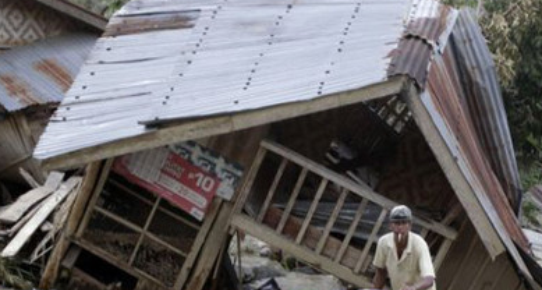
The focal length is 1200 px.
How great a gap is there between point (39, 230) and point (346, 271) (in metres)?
4.16

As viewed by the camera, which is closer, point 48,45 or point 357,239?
point 357,239

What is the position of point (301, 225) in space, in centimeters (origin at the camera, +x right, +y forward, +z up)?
(31, 1225, -82)

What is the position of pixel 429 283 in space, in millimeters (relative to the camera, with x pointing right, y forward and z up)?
(1189, 8950, -1038)

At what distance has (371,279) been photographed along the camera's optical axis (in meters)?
12.0

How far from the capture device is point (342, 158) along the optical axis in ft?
43.1

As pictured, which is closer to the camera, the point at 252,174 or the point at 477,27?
the point at 252,174

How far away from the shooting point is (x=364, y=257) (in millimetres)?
12017

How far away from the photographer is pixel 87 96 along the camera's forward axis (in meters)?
12.5

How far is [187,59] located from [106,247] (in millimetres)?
2226

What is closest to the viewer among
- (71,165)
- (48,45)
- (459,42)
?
(71,165)

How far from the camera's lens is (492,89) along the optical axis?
1473 centimetres

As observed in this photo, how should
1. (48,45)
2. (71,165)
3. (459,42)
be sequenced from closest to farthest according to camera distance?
(71,165), (459,42), (48,45)

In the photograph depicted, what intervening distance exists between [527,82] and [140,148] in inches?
379

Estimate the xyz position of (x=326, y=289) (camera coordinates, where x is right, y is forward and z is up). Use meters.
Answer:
(0.72, 15.39, -1.85)

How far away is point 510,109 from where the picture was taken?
19753 mm

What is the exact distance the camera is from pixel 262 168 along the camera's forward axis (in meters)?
12.8

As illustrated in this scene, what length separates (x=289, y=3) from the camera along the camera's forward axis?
13844 mm

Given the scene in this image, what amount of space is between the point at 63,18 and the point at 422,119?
11.5 meters

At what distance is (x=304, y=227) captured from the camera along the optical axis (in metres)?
12.1

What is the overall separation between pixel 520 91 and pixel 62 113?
31.7ft

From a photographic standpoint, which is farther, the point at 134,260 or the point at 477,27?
the point at 477,27

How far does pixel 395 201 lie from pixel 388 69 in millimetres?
1928
